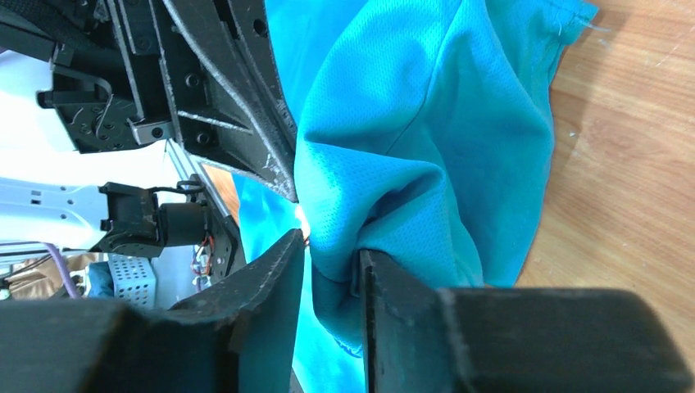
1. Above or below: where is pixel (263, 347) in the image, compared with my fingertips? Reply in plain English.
In the image, pixel (263, 347) is below the fingertips.
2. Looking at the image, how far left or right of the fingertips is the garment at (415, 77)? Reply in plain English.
3.2 cm to the right to line up with the garment at (415, 77).
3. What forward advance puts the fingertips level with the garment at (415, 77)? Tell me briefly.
Looks like 3.5 cm.
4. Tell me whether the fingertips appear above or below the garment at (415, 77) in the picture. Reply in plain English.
The fingertips appear below the garment at (415, 77) in the picture.
